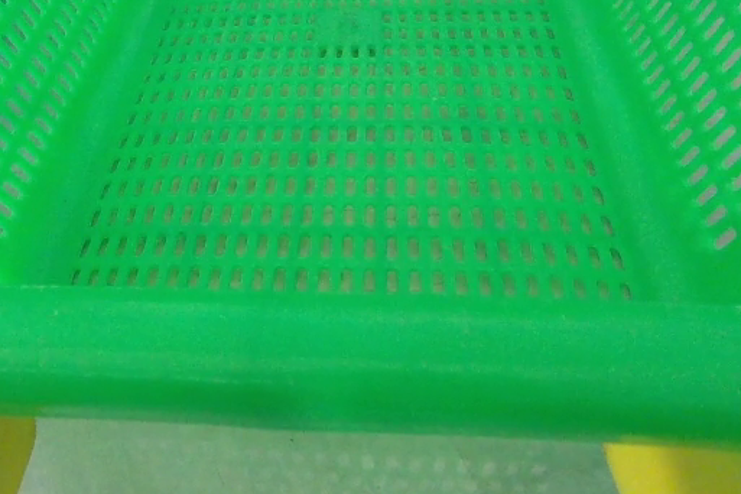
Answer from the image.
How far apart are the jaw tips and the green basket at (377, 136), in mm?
131 mm, roughly.
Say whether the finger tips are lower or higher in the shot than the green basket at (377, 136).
In the shot, the finger tips appear lower than the green basket at (377, 136).
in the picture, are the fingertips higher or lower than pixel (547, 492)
The fingertips are higher in the picture.
